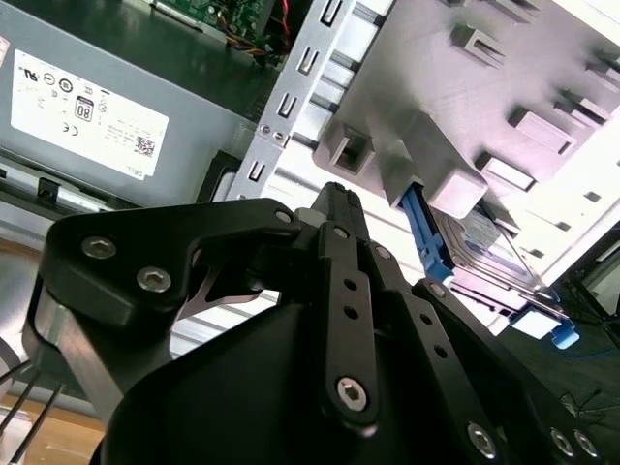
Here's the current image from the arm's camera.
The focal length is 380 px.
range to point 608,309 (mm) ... 1353
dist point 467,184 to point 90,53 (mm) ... 213
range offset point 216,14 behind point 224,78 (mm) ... 58
